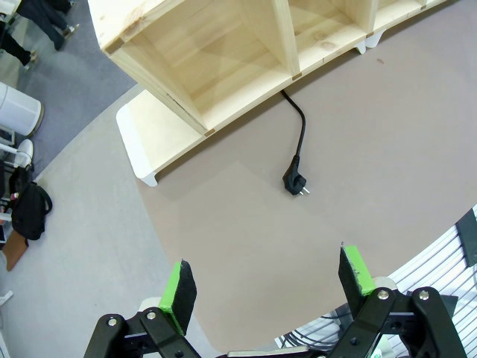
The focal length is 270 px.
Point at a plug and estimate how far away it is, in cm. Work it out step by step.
Location: (294, 182)
Opposite edges: (282, 180), (300, 174)
Apparent size = √((300 - 282)² + (180 - 174)²) = 19 px
Actual size ≈ 3.3 cm
Distance from the camera = focal length · actual size / apparent size = 270 · 3.3 / 19 = 46.9 cm
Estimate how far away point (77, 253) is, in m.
1.606
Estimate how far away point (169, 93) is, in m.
0.352
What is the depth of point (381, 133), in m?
0.464
